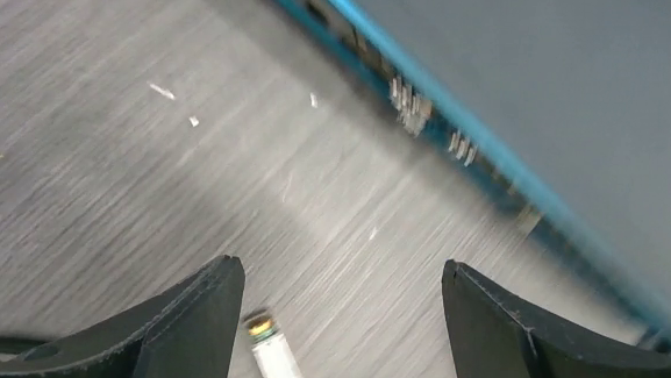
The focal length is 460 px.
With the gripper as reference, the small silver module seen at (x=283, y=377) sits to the left.
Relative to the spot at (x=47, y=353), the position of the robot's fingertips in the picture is higher.
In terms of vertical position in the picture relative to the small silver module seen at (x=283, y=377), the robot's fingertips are further up.
